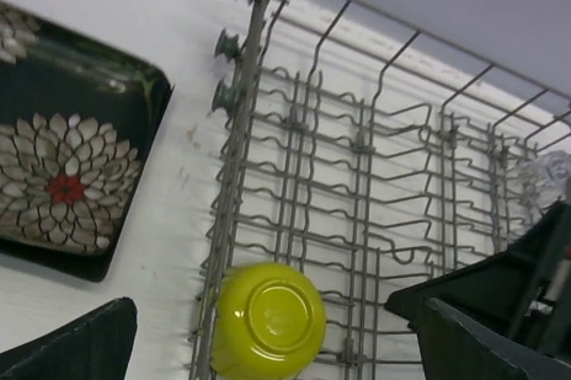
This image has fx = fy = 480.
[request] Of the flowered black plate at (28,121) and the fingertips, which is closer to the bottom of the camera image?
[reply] the fingertips
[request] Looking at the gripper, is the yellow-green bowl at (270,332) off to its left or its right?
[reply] left
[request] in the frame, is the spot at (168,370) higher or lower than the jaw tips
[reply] lower
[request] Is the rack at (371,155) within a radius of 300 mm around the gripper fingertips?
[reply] nope
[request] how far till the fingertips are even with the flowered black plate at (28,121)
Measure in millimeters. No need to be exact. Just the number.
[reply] 261
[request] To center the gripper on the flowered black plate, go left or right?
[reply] left
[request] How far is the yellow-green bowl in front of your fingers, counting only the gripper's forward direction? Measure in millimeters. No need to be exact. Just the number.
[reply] 122
